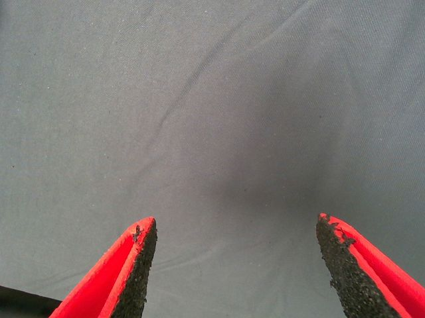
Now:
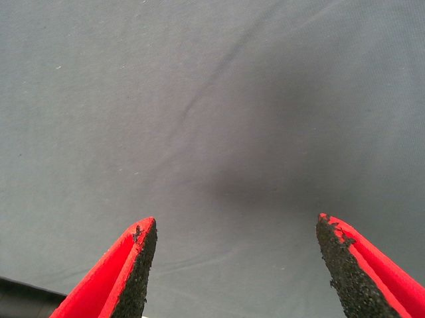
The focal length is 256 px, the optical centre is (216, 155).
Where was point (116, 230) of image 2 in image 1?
[103, 234]
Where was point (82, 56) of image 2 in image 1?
[68, 78]
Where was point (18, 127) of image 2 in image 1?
[11, 141]
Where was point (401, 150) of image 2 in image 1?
[353, 150]
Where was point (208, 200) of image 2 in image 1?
[186, 202]
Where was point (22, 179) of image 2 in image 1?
[15, 189]
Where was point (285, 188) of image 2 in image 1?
[254, 189]
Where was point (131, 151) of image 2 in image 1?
[113, 159]
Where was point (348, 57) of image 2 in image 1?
[297, 72]
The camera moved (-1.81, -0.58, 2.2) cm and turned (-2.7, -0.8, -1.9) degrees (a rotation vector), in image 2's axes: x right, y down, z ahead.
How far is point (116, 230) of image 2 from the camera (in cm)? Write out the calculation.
Same point in image 1: (103, 234)
Lens distortion: small
Corrected for the turn = (103, 234) rotated by (2.7, 0.8, 1.9) degrees = (106, 217)
Disparity in y = 217 - 230 = -13 px
Pixels from centre = 217 - 155 = 62 px
Depth = (focal length × move down - pixels from centre × move ahead) / disparity = (256 × (-0.58) - 62 × 2.2) / (-13) = (-148.48 - 136.4) / (-13) = -284.88 / (-13) = 21.9 cm
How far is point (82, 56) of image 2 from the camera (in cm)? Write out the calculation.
Same point in image 1: (68, 78)
Lens distortion: small
Corrected for the turn = (68, 78) rotated by (2.7, 0.8, 1.9) degrees = (73, 60)
Disparity in x = 73 - 82 = -9 px, too small to triangulate
Depth by eye ≈ 15.5 cm
